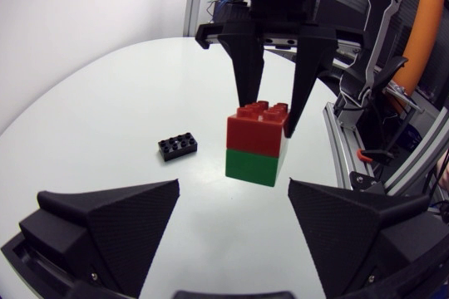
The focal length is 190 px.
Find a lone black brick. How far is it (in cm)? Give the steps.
Pixel: (179, 147)
Edges: (159, 152), (196, 140)
Size in the image = √((196 - 159)² + (152 - 140)²) = 39 px
Real size ≈ 6.5 cm
Distance from the camera = focal length · real size / size in the image = 190 · 6.5 / 39 = 31.7 cm
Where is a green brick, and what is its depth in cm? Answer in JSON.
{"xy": [251, 164], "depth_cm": 10.7}
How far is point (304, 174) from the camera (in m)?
0.336
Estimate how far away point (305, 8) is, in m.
0.117
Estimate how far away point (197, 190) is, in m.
0.276
